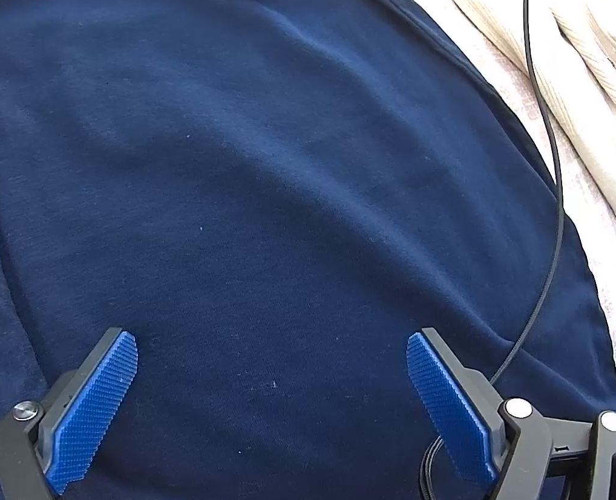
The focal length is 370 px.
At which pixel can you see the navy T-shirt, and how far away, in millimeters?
(217, 155), 129 millimeters

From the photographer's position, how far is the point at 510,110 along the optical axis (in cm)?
18.8

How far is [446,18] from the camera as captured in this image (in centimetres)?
20.0

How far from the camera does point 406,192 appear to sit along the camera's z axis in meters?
0.155

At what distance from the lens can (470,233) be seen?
6.44 inches

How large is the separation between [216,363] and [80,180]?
0.083 meters

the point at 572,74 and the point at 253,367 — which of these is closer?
the point at 253,367

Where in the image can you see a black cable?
(545,119)

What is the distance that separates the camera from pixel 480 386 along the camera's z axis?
0.273ft

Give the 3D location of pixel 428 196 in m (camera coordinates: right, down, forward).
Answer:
(0.054, -0.023, 0.159)

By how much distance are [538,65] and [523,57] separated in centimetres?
1.2

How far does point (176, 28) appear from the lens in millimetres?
136

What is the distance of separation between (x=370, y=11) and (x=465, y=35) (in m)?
0.079

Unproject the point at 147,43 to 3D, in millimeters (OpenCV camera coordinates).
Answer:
(-68, -89, 131)

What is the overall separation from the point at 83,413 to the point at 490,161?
8.02 inches

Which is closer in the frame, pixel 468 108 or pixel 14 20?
pixel 14 20

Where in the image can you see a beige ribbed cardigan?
[610,107]

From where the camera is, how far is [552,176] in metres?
0.202

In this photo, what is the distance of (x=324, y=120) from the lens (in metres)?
0.148
